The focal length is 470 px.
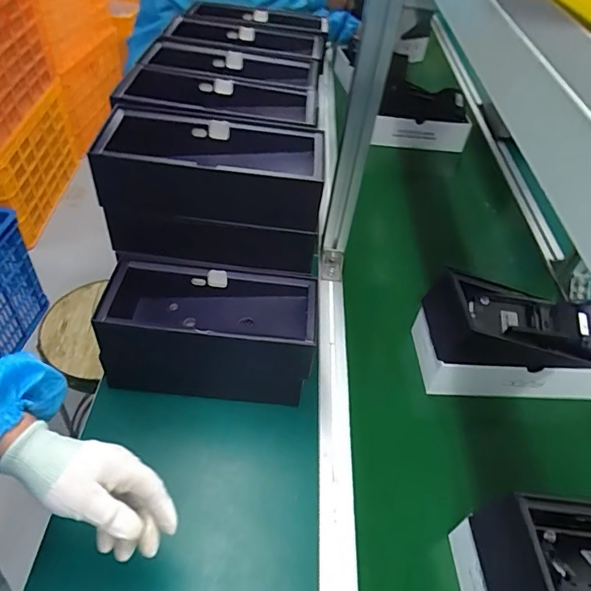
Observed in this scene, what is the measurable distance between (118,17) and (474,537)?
9.214 feet

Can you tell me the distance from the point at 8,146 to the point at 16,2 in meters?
0.48

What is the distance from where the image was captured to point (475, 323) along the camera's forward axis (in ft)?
2.06

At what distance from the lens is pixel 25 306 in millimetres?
1501

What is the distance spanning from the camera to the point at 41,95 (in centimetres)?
180.0

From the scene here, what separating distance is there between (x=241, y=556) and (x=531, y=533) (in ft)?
0.97

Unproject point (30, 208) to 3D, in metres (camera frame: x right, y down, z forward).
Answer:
(-0.990, -0.324, 1.769)

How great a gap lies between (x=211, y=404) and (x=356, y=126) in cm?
74.4

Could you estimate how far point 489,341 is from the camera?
0.60 metres

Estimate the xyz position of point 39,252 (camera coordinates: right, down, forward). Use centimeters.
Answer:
(-114.5, -19.3, 211.7)

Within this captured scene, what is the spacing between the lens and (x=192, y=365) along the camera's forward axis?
22.79 inches

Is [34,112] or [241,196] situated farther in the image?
[34,112]

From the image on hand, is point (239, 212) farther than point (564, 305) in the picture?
No

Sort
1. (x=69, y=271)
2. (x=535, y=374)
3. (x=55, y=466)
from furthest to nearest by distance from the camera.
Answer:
(x=69, y=271) → (x=535, y=374) → (x=55, y=466)

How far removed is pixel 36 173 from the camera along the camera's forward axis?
1.78 metres

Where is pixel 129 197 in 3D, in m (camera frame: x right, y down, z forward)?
(-0.190, -0.112, 0.541)

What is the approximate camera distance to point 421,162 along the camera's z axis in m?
1.18

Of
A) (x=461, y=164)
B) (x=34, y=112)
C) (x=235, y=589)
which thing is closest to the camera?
(x=235, y=589)

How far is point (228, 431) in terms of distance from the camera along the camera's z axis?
0.61 meters

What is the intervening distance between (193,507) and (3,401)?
0.820ft

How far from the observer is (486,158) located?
109.2 centimetres

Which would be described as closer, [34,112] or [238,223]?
[238,223]

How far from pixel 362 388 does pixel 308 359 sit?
0.597 feet
